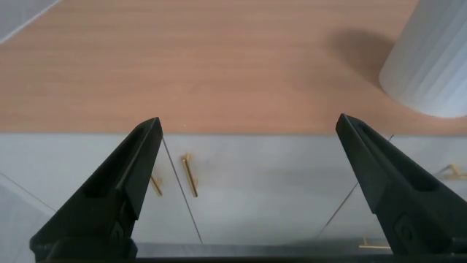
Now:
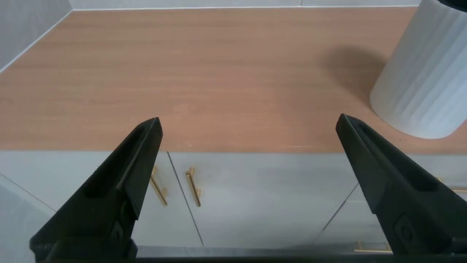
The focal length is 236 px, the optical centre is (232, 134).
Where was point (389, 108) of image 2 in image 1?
[402, 86]
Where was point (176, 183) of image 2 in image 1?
[171, 171]
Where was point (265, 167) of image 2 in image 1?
[266, 152]
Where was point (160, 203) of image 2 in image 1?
[154, 193]
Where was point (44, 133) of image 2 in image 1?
[27, 114]
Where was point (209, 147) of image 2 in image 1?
[205, 127]
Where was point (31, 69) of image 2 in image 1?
[17, 51]
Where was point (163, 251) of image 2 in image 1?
[160, 248]
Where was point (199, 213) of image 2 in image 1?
[196, 206]
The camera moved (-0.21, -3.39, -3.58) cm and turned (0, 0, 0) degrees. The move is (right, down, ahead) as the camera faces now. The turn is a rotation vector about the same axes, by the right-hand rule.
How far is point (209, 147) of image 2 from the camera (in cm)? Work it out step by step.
Match in image 1: (205, 127)
Lens distortion: small
Corrected for the turn = (205, 127) rotated by (0, 0, 0) degrees = (205, 127)
Shift in y = 127 - 147 = -20 px
Pixels from centre = 127 - 134 = -7 px
Depth = (focal length * move down - pixels from centre * move ahead) / shift = (236 * (-3.39) - (-7) * (-3.58)) / (-20) = (-800.04 - 25.06) / (-20) = -825.1 / (-20) = 41.3 cm
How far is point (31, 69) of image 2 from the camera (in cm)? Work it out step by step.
Match in image 1: (17, 51)
Lens distortion: too large to triangulate
Depth by eye ≈ 57.8 cm
